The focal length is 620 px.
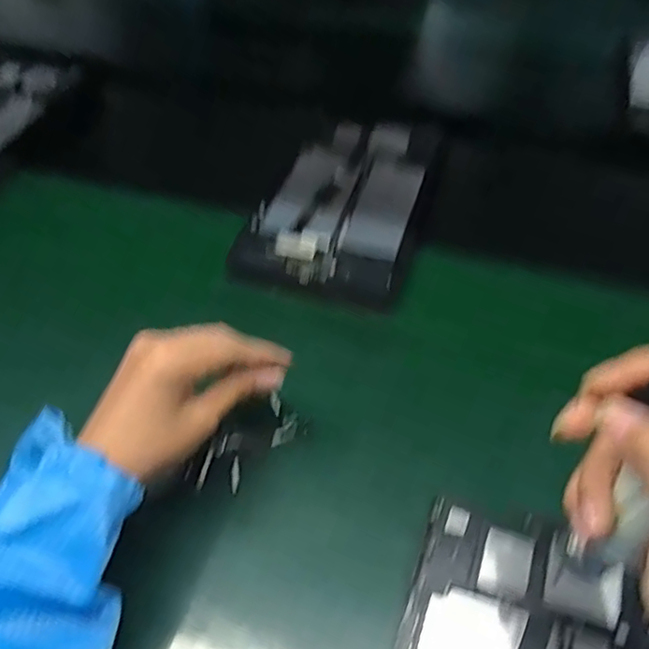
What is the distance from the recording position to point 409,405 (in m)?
0.509

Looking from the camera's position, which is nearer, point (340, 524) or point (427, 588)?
point (427, 588)

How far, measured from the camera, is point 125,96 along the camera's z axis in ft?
3.588

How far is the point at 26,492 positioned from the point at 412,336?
0.310 meters

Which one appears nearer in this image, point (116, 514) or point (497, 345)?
point (116, 514)

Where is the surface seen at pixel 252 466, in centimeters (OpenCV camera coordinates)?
(-5.3, 10.5, 45.6)

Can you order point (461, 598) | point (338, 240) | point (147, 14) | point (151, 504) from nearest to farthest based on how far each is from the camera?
point (461, 598)
point (151, 504)
point (338, 240)
point (147, 14)

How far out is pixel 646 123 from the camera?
2.253ft

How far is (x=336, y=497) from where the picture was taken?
0.481 m

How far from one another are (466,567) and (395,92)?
3.088 ft

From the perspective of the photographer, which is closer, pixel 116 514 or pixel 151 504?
pixel 116 514

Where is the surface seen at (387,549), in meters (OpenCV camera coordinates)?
(0.050, 0.179, 0.480)

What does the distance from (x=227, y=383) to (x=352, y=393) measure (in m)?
0.141

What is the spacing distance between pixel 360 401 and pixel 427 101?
31.36 inches

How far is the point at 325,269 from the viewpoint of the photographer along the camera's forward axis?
54.3 cm

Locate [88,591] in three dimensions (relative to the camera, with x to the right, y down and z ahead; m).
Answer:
(-0.124, 0.141, 0.325)

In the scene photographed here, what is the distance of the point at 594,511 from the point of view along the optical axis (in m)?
0.243

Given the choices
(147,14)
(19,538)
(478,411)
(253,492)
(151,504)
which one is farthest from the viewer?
(147,14)

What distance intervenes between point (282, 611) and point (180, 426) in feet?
0.605

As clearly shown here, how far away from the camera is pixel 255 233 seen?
58.3 centimetres

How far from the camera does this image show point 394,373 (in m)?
0.513

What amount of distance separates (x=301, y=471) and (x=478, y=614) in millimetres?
177

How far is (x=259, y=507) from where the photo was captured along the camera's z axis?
18.06 inches
